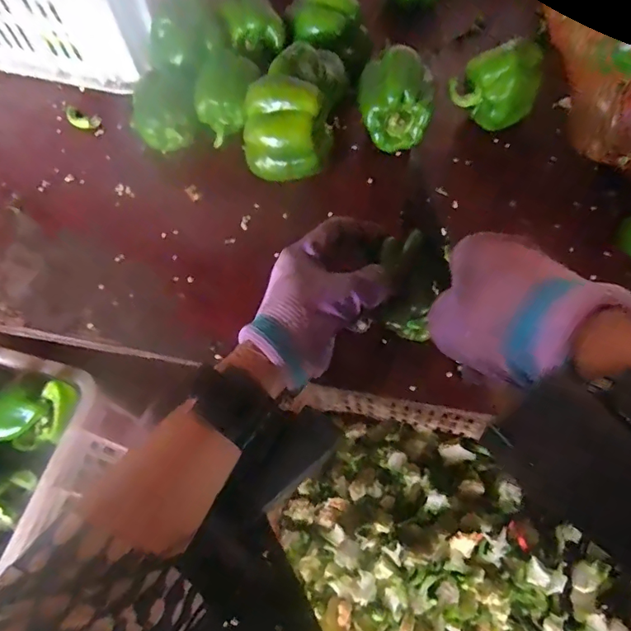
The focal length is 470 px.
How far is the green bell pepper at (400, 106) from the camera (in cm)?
44.5
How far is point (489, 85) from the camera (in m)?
0.422
